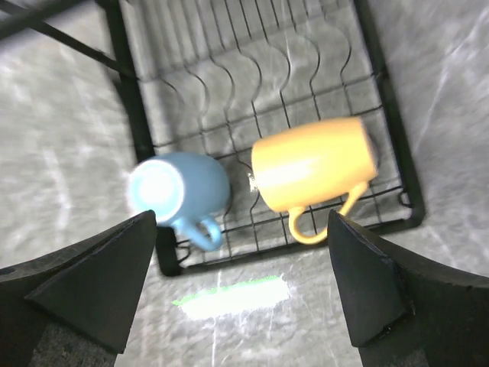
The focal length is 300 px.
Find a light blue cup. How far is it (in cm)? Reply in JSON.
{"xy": [182, 185], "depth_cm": 27.0}
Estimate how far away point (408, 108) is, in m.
0.34
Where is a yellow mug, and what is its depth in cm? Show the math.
Position in the image: (308, 164)
Edge pixels: (264, 199), (376, 161)
Size in the image = √((376 − 264)² + (199 − 161)²) = 118 px
Physical size ≈ 10.9 cm
Depth = focal length × physical size ÷ size in the image = 300 × 10.9 ÷ 118 = 27.7 cm
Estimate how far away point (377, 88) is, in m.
0.35
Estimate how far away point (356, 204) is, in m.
0.36
